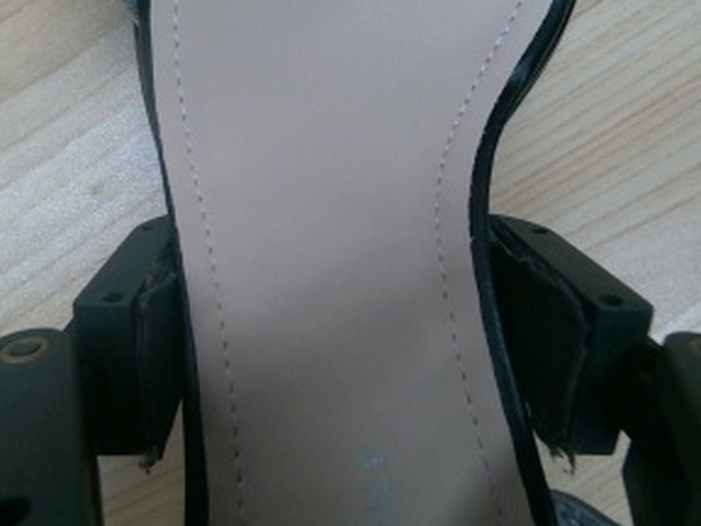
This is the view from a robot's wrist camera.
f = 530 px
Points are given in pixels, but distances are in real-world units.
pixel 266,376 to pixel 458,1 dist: 6.9 cm
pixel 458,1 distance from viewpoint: 8.9 cm
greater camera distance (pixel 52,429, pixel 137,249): Pixel 137,249
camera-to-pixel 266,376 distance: 7.8 cm
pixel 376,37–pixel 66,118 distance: 6.5 cm
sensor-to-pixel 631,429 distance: 7.6 cm
